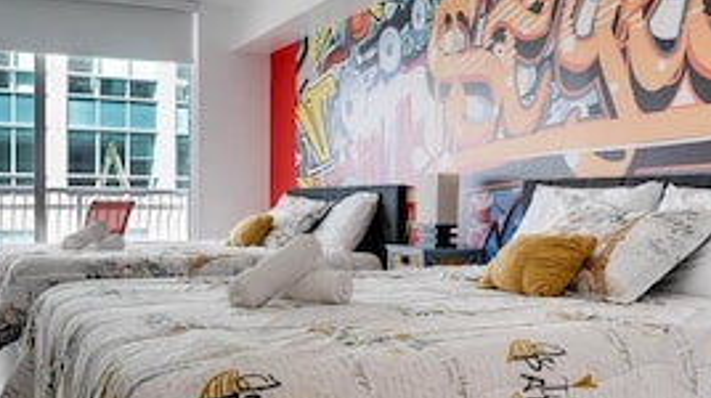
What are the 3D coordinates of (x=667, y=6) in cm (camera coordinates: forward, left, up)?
(313, -124, 77)

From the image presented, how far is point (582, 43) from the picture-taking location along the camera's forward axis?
352 cm

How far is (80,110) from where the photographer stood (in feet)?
23.5

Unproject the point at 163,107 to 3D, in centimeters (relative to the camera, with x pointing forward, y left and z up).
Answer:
(714, 184, 87)

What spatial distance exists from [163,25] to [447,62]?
2900 mm

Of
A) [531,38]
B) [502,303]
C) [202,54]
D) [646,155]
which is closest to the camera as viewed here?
[502,303]

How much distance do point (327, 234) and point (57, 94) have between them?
9.74 ft

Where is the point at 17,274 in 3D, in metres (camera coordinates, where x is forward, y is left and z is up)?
(3.59, 1.65, -0.37)

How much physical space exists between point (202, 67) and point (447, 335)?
511cm

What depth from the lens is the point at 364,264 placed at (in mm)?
4467

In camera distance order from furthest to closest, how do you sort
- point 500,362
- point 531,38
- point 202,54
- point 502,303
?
point 202,54 > point 531,38 > point 502,303 > point 500,362

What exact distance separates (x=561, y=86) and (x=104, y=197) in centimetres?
428

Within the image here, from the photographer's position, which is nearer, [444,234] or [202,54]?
[444,234]

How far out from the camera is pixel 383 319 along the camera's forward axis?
2.01m

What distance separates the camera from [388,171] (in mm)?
4999

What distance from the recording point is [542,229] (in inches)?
122

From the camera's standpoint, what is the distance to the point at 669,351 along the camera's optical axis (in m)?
1.93

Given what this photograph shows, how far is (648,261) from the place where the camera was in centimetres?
249

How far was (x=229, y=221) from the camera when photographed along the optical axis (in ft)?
21.8

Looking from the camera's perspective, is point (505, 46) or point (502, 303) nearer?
point (502, 303)

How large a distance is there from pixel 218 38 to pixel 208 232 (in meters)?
1.68

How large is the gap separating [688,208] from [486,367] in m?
1.40

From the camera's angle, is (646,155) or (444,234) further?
(444,234)
